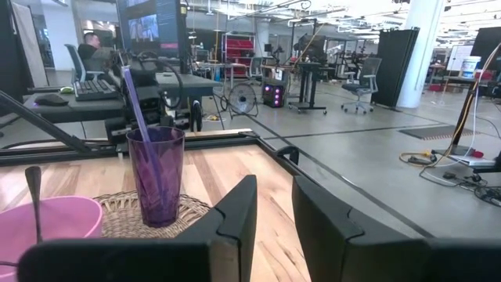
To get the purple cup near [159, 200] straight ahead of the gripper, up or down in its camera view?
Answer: Down
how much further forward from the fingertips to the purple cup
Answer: About 24.8 centimeters
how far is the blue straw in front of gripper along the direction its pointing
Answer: About 25.4 centimeters
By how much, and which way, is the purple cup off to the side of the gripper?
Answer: Left by 15.7 centimeters
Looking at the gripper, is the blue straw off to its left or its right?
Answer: Left
